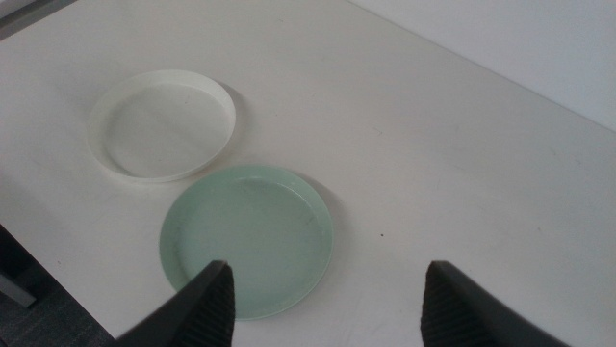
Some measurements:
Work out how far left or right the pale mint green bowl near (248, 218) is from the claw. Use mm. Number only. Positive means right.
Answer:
-74
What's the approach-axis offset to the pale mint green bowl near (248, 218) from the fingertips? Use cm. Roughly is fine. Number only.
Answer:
35
